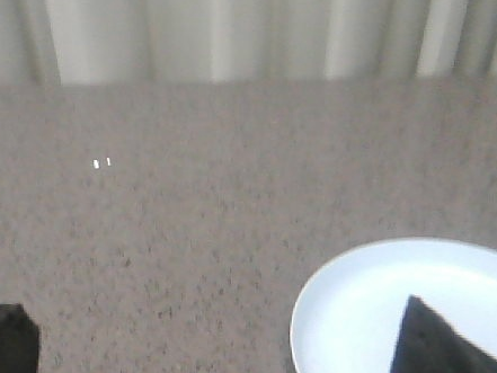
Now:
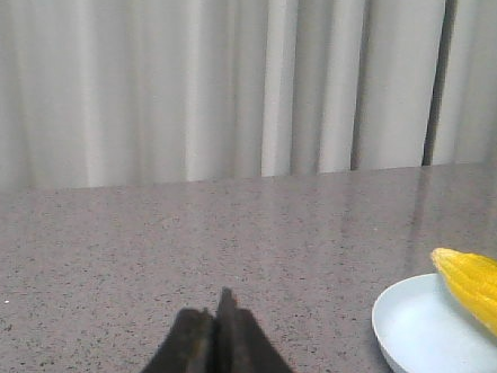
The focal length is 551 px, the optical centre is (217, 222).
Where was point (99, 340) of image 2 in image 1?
[224, 301]
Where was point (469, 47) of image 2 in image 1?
out of view
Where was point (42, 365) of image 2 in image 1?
[162, 326]
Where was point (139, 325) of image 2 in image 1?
[268, 284]
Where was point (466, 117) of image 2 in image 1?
out of view
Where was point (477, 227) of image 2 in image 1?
out of view
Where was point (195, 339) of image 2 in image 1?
on the gripper
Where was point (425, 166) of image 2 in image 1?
out of view
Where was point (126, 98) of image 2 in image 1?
out of view
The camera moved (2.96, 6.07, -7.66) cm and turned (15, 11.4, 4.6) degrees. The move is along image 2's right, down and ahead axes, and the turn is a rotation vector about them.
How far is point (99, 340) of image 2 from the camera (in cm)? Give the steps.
Same point in image 1: (224, 301)
Lens distortion: small
With the camera's turn undone = (224, 301) rotated by (-15, -11.4, -4.6) degrees = (122, 465)
Shift in y = 465 - 340 = 125 px
Pixels from centre = 465 - 222 = 243 px
Depth = (focal length · move down - pixels from centre · move ahead) / shift = (551 · 6.07 - 243 · (-7.66)) / 125 = (3344.57 - (-1861.38)) / 125 = 5205.95 / 125 = 41.6 cm
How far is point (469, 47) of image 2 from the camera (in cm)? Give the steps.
Same point in image 1: out of view, so can't triangulate
Depth ≈ 77.3 cm
